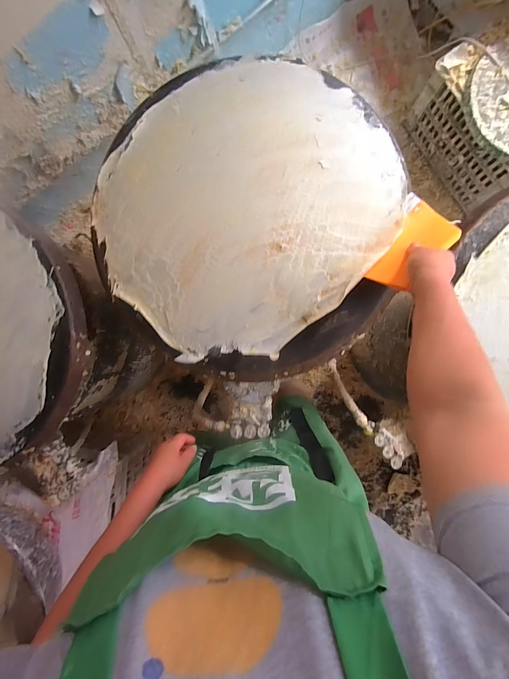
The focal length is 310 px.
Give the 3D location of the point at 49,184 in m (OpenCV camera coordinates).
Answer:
(-0.731, -0.556, 1.097)

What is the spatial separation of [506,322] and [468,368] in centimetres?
36.5

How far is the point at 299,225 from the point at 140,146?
1.190ft

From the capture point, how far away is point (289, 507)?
0.906 feet

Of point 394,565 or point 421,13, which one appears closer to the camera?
point 394,565

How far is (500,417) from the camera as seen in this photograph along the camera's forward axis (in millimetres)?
291

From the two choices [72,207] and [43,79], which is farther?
[72,207]

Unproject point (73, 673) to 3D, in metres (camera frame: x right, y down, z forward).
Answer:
(-0.106, 0.196, 0.180)

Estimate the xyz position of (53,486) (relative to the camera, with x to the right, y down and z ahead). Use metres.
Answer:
(-0.488, 0.358, 0.745)

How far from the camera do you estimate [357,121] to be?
59.6 cm

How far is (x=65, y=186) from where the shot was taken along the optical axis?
115.7cm

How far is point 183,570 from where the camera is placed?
0.228m

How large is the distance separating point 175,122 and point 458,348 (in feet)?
2.124

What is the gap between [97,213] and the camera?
632 mm

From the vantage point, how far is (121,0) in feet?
2.628

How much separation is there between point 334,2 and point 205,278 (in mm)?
1458

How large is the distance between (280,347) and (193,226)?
0.960ft

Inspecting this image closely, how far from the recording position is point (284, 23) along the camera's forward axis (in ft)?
3.813

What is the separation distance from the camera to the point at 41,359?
25.54 inches

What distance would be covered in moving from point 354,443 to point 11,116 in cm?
165.6

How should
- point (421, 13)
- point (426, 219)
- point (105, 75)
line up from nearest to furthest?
point (426, 219), point (105, 75), point (421, 13)

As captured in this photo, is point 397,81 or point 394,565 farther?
point 397,81

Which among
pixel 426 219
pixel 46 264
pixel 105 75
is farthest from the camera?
pixel 105 75
